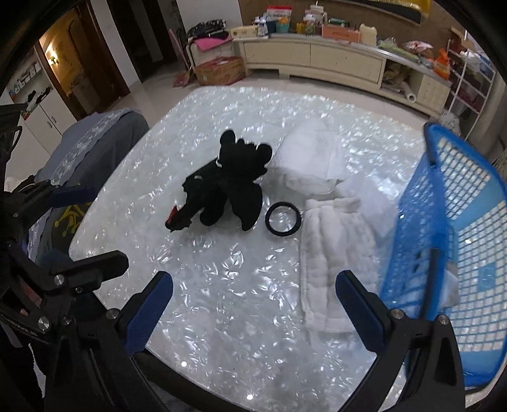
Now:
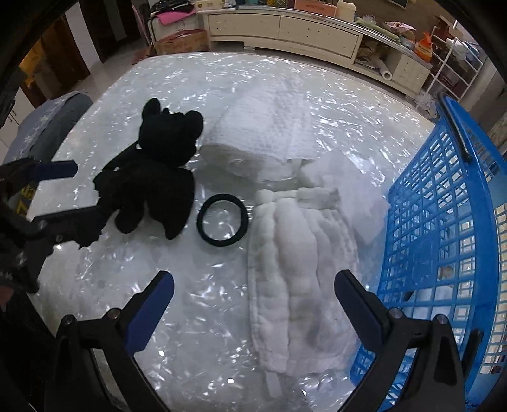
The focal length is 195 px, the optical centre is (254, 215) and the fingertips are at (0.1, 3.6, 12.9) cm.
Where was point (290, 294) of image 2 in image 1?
[329, 266]
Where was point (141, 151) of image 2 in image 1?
[221, 168]
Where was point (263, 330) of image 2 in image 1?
[309, 294]
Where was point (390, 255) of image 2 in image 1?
[398, 245]
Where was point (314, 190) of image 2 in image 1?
[345, 200]
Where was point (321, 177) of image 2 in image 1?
[350, 191]
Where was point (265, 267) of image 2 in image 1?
[312, 249]
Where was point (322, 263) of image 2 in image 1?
[349, 248]
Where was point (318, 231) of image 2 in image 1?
[348, 227]
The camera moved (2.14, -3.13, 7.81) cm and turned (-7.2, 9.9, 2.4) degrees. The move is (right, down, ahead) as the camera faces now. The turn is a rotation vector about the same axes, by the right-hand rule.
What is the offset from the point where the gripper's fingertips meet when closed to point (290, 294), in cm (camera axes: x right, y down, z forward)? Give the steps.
Match in image 1: (329, 266)
Lens distortion: small
Corrected for the turn = (329, 266) rotated by (7.2, -9.9, -2.4) degrees = (293, 236)
Disparity in y = 236 - 294 = -58 px
Pixels from centre = 236 - 215 = 21 px
Depth = (focal length * move down - pixels from centre * move ahead) / disparity = (195 * (-3.13) - 21 * 7.81) / (-58) = (-610.35 - 164.01) / (-58) = -774.36 / (-58) = 13.4 cm
Right of the camera: about 2.6 cm
Down from the camera: about 5.8 cm
Offset = (right, down, depth) - fingertips = (2.6, 5.8, 13.4) - (0.1, 3.6, 12.9) = (2.5, 2.2, 0.5) cm
Between the fingers? no
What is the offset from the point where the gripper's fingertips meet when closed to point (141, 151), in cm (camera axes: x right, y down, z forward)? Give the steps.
Match in image 1: (221, 168)
Lens distortion: too large to triangulate
Estimated depth: about 16.3 cm
Right of the camera: about -11.4 cm
Down from the camera: about -6.5 cm
Offset = (right, down, depth) - fingertips = (-11.4, -6.5, 16.3) - (0.1, 3.6, 12.9) = (-11.5, -10.1, 3.4) cm
Between the fingers? no
